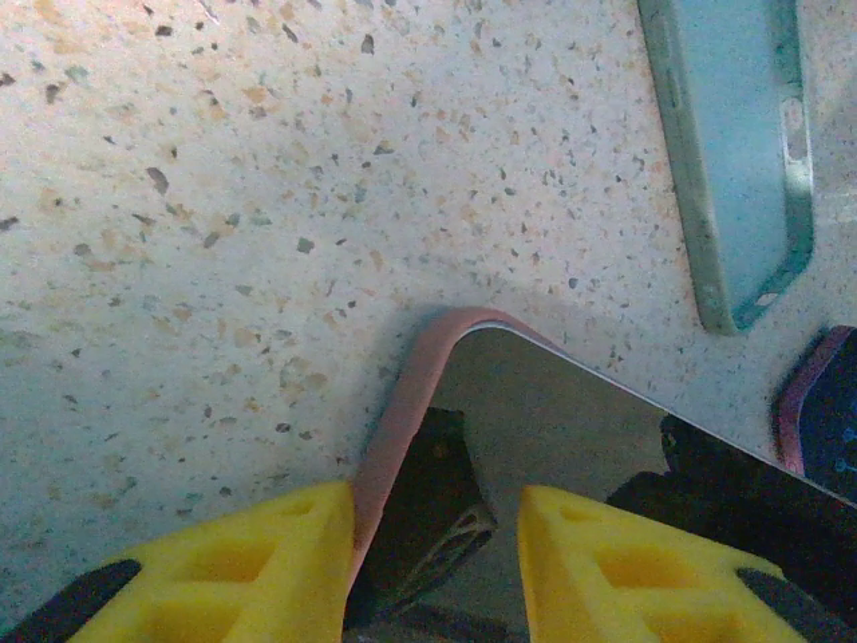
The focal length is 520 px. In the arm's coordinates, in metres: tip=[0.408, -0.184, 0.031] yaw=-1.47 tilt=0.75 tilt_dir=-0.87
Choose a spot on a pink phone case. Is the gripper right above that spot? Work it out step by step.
Pink phone case: pixel (401, 415)
Spot straight below the gripper: (421, 504)
Offset right in the image ≈ 0.000 m
Offset up in the image ≈ 0.016 m
Image right, in the arm's axes = (cos(yaw), sin(yaw)) = (cos(-1.47), sin(-1.47)) = (0.101, -0.995)
Image up, in the arm's axes = (-sin(yaw), cos(yaw)) = (0.995, 0.101)
Move = offset right × image right + offset up × image up = 0.000 × (0.101, -0.995) + 0.016 × (0.995, 0.101) = (0.016, 0.002) m
New position = tip + move = (0.408, -0.184) + (0.016, 0.002) = (0.424, -0.182) m
Length of the move = √(0.016² + 0.002²) = 0.016 m
Lined up (within 0.02 m)? 0.016 < 0.02, so yes
